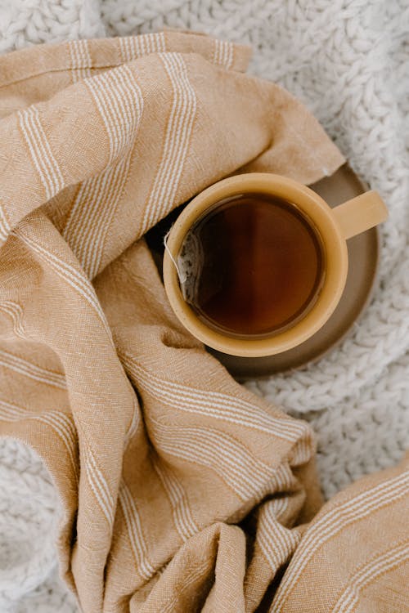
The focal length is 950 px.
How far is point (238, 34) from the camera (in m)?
0.54
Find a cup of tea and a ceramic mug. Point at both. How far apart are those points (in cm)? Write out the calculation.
Cup of tea: at (262, 262), depth ≈ 51.4 cm
Ceramic mug: at (321, 223), depth ≈ 47.9 cm
Gap in the image plane ≈ 3.3 cm
Depth gap = 51.4 - 47.9 = 3.5 cm
Distance = √(gap in the image plane² + depth gap²) = √(3.3² + 3.5²) = 4.8 cm
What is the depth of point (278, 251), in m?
0.52
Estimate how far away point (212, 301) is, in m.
0.51
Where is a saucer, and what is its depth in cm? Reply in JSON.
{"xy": [346, 305], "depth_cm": 52.0}
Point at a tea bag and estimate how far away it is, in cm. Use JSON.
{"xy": [202, 263], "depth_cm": 50.5}
